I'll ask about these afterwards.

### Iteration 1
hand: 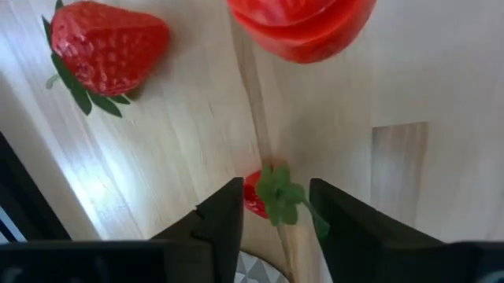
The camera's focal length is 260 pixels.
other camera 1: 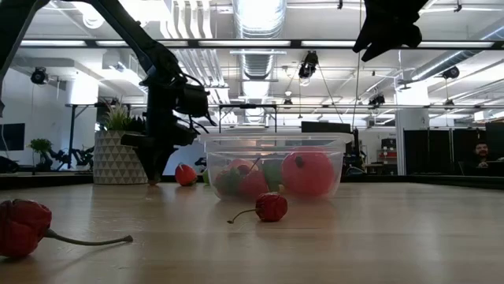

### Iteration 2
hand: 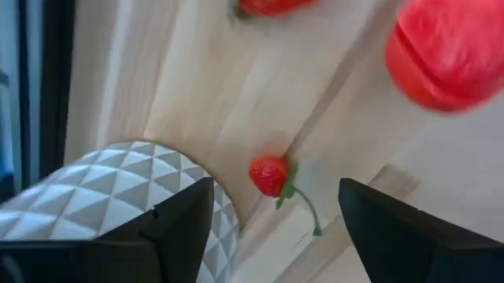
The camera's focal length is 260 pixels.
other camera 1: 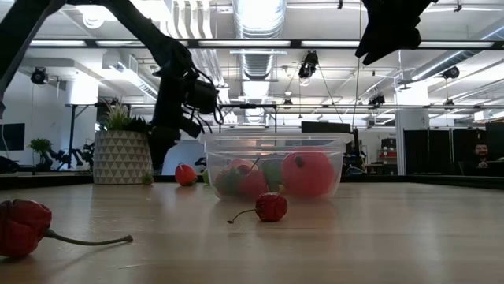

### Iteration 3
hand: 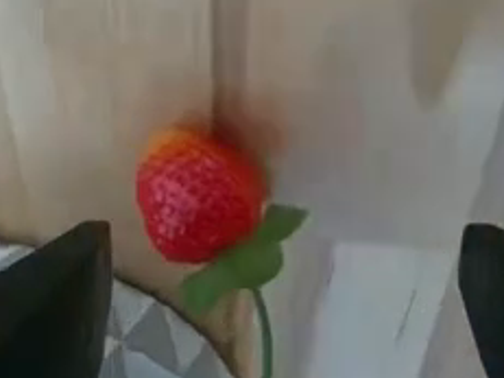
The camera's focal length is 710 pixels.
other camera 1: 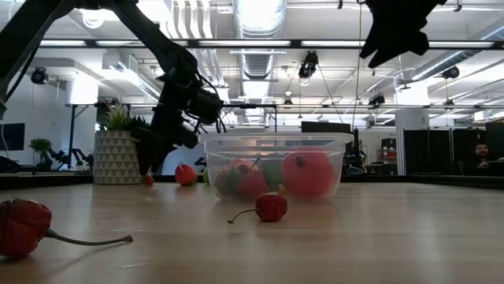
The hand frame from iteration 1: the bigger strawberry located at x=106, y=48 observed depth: 3.2 in
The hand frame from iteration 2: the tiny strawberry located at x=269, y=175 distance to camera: 5.3 in
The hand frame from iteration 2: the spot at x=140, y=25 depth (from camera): 5.1 in
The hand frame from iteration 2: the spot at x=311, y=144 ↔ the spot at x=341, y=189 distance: 1.6 in
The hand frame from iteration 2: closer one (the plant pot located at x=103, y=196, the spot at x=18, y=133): the plant pot located at x=103, y=196
